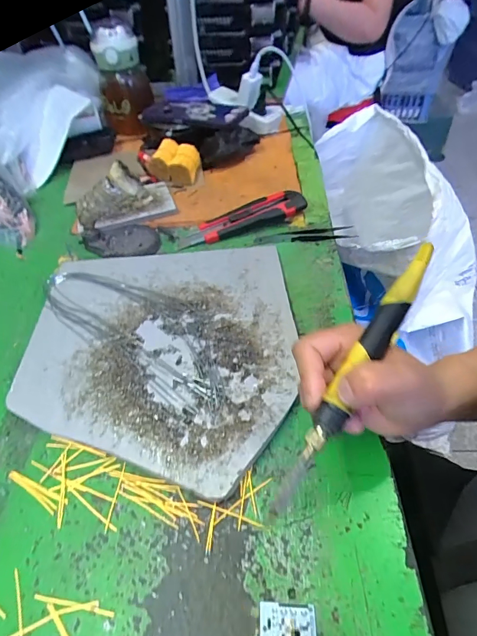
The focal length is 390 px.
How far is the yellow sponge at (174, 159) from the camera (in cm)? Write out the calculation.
Edge pixels: (147, 160), (197, 178)
Actual size across the view ≈ 7.9 cm
Size in the image = sqrt((197 - 147)^2 + (178 - 160)^2) = 53 px
Depth = focal length * actual size / size in the image = 390 * 7.9 / 53 = 58.1 cm
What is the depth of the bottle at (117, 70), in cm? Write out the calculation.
Edge pixels: (110, 17), (135, 136)
Actual size across the view ≈ 20.3 cm
Size in the image = sqrt((135 - 110)^2 + (136 - 17)^2) = 122 px
Depth = focal length * actual size / size in the image = 390 * 20.3 / 122 = 64.9 cm
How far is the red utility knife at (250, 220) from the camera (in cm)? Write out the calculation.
Edge pixels: (178, 241), (305, 199)
Actual size across the view ≈ 17.0 cm
Size in the image = sqrt((305 - 178)^2 + (241 - 199)^2) = 134 px
Depth = focal length * actual size / size in the image = 390 * 17.0 / 134 = 49.5 cm
